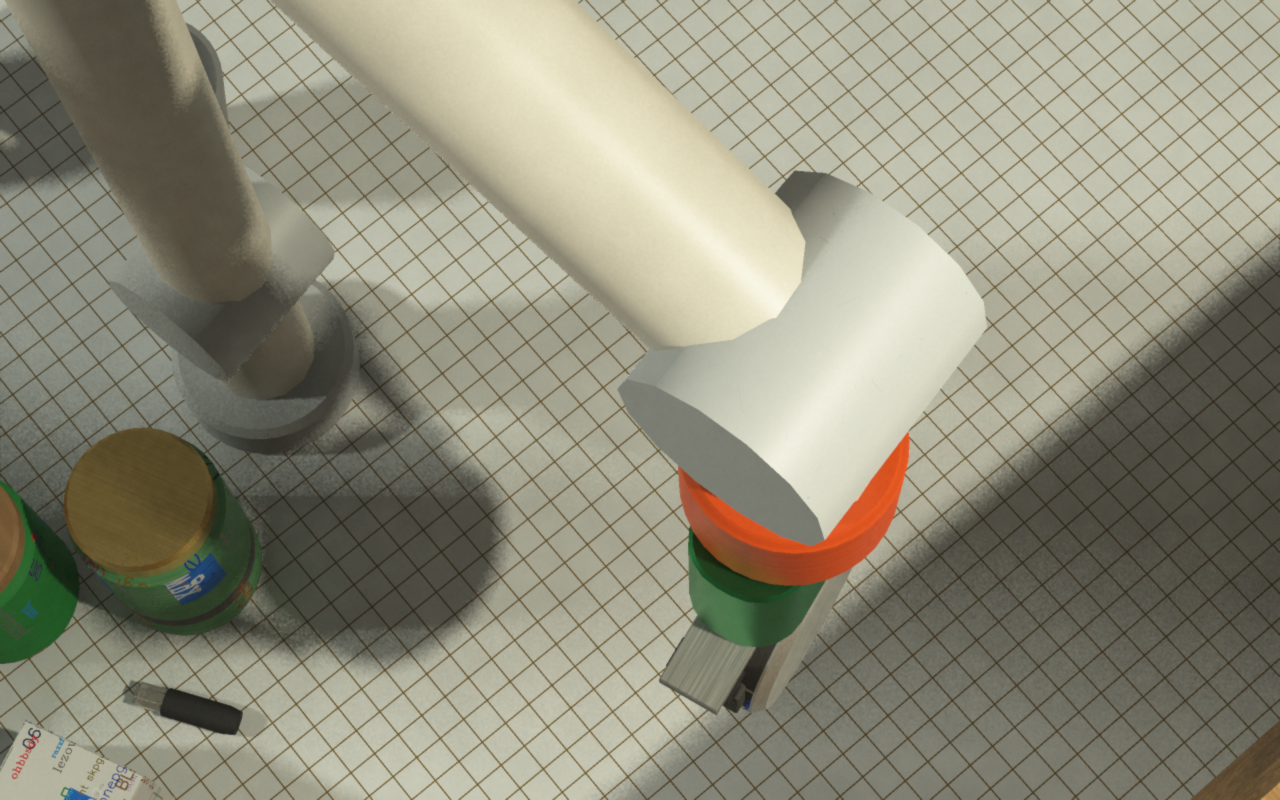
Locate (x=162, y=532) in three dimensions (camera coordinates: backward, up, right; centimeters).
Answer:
(-109.1, -6.0, -21.6)

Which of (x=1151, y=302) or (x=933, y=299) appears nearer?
(x=933, y=299)

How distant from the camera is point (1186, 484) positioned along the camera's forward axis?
123.6 cm

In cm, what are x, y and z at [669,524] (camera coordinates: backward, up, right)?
(-123.1, -6.3, 1.5)

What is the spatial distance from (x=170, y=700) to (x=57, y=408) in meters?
0.170

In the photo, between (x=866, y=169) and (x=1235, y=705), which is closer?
(x=1235, y=705)

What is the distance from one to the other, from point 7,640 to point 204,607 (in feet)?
0.314

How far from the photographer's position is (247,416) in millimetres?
1212

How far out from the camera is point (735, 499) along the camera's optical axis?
2.235 feet

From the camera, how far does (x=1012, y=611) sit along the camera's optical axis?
1217 millimetres

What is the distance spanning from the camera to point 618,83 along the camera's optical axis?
621 millimetres

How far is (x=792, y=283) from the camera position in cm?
63.8

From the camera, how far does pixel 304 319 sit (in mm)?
1189

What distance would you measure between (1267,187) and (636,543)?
15.26 inches

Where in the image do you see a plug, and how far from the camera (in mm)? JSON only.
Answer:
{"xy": [188, 708], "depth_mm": 1192}

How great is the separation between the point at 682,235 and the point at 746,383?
0.042 metres

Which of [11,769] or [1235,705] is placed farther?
[1235,705]

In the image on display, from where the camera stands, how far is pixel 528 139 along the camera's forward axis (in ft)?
2.012
